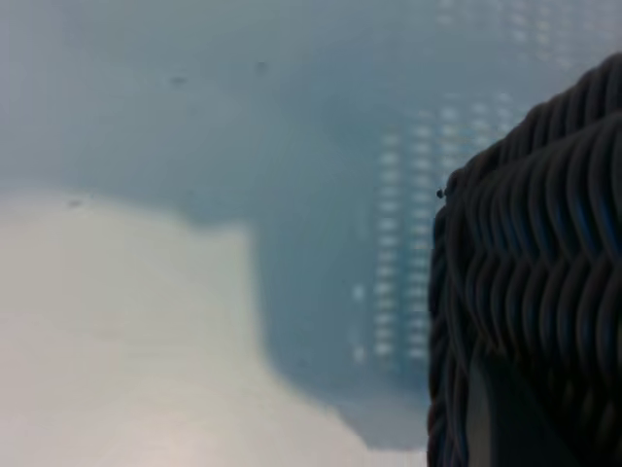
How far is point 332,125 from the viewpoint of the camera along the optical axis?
16.6 centimetres

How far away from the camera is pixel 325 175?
16.7 centimetres

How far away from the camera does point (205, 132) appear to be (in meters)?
0.155

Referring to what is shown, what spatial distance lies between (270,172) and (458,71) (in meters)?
0.075

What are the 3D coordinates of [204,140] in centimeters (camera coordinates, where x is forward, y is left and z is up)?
(15.6, 3.5, 2.5)

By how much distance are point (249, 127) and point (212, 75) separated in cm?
1.9

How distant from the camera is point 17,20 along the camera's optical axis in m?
0.137

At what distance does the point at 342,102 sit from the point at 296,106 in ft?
0.051

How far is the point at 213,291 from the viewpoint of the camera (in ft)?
0.536

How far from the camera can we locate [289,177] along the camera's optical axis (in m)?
0.164

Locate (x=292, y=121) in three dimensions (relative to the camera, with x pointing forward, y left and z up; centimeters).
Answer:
(16.2, 0.8, 3.2)

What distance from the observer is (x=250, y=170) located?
0.160m

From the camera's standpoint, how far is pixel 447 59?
175mm

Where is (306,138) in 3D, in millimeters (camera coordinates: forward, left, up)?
(164, 3, 27)

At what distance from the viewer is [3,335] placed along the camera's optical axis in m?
0.149
